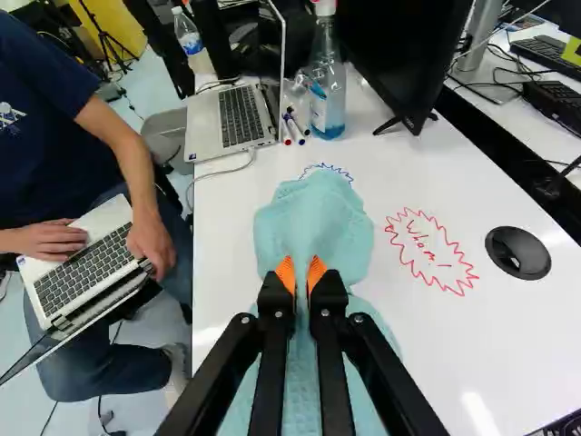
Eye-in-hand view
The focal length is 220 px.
Query: Locate an open laptop and estimate the distance from the camera (centimeters). It may not be in the frame, in which case answer n/a.
Result: 232,116, 58.8 centimetres
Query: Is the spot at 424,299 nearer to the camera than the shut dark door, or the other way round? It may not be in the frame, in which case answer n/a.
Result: n/a
Query: Find a light green towel and give the pixel. It may not be in the frame, in which case answer n/a.
Result: 313,213
Query: How far from the camera would you say the spot at 506,333 is?
Result: Estimated at 27.0 centimetres.
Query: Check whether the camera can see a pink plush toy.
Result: No.
